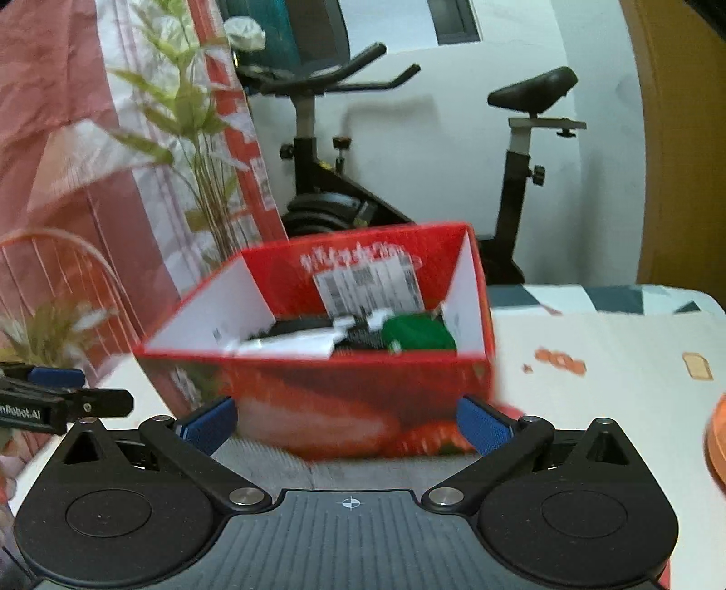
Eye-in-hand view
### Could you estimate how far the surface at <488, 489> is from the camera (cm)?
It's about 6.0 cm away.

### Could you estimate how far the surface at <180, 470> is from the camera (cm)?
It's about 6.6 cm away.

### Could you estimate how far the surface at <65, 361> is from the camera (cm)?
It's about 39.7 cm away.

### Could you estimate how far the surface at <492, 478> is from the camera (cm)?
It's about 6.3 cm away.

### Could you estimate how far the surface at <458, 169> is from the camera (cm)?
It's about 98.7 cm away.

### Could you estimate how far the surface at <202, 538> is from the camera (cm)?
It's about 4.5 cm away.

